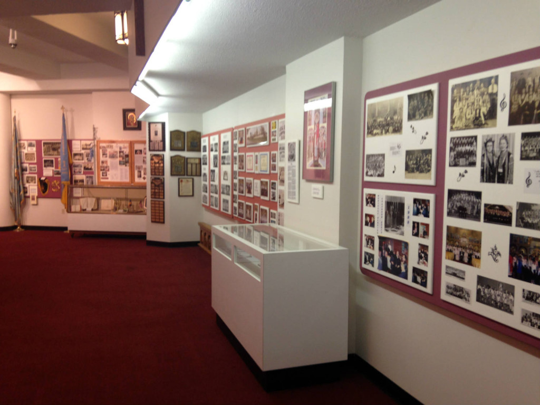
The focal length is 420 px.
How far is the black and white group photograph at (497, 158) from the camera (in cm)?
218.4
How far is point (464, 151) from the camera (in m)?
2.395
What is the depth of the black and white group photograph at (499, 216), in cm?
218.9
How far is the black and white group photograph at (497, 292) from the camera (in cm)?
221.5
